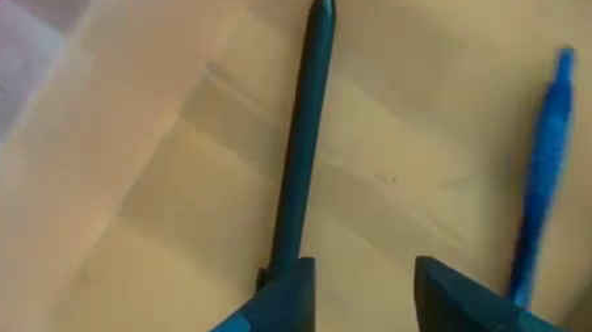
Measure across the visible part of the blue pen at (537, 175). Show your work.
Real span: about 1.2 cm
Edge pixels: (526, 173), (557, 179)
Span in the image = sqrt((557 - 526)^2 + (179 - 173)^2) = 32 px
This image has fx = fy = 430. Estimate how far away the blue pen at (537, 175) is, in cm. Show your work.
Depth = focal length * real span / span in the image = 430 * 1.2 / 32 = 16.1 cm
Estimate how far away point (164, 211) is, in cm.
15.8
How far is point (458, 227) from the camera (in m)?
0.166
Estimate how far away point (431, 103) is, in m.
0.159
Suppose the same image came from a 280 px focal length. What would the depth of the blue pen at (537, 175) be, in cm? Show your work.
Depth = focal length * real span / span in the image = 280 * 1.2 / 32 = 10.5 cm
